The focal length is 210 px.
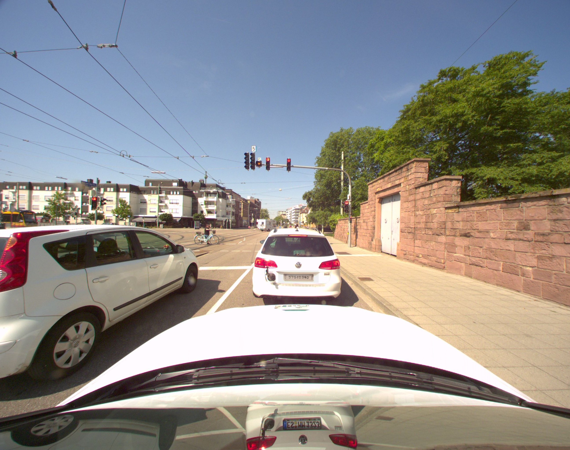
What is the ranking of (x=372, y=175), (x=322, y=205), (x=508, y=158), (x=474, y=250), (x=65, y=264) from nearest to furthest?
(x=65, y=264) → (x=474, y=250) → (x=508, y=158) → (x=372, y=175) → (x=322, y=205)

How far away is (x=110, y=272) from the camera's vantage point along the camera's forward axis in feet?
8.84

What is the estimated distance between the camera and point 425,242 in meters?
7.27

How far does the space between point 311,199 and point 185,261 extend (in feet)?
81.2

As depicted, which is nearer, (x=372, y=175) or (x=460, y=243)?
(x=460, y=243)

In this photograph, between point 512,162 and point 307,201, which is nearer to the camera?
point 512,162

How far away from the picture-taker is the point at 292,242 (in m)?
3.83

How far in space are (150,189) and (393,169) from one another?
7261cm

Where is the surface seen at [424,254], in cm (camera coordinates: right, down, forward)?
(463, 104, 731)

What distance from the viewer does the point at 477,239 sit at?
5326mm

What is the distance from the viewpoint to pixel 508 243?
4553 millimetres

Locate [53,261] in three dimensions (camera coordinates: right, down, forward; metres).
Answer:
(-2.38, 0.38, 2.15)

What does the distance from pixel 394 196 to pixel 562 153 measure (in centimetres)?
982

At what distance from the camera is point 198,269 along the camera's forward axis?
5.18 meters

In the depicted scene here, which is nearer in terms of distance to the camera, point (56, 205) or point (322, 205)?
point (322, 205)

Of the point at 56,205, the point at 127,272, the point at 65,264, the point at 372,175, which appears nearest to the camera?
the point at 65,264

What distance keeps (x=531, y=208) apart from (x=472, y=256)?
5.75 ft

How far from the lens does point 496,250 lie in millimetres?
4807

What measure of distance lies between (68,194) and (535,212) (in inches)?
3531

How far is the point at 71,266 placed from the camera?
2287 mm

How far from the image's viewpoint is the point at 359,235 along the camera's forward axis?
14343mm

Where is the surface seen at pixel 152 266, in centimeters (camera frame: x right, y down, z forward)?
(-224, 70, 351)

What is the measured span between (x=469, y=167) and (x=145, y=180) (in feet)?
263
